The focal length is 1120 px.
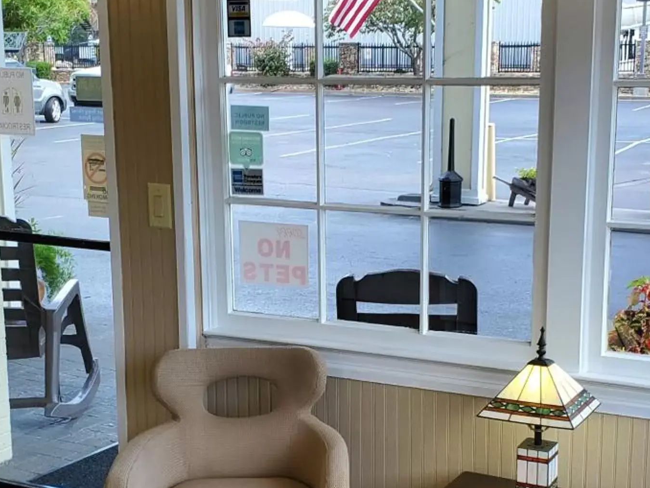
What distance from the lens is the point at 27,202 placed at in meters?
4.03

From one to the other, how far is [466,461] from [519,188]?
31.9 inches

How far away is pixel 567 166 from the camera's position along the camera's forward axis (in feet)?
9.83

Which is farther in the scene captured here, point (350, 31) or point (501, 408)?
point (350, 31)

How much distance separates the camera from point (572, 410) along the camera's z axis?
9.05 feet

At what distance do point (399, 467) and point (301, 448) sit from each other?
31cm

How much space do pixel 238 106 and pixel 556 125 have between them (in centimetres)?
103

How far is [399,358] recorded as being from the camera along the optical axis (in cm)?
330

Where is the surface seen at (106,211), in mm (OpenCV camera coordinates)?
(-722, -106, 3783)

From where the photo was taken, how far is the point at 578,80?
2.96m

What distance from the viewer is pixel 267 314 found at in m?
3.58

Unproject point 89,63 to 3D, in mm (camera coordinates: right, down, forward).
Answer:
(-772, -591, 3786)

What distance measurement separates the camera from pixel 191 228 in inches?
139

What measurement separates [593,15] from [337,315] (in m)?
1.18

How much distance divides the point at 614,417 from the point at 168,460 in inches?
50.2

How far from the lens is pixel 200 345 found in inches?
143

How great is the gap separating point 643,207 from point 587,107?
12.0 inches

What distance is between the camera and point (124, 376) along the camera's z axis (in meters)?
3.70

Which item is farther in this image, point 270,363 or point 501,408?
point 270,363

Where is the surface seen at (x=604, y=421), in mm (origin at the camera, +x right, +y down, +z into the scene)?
(771, 488, 3041)
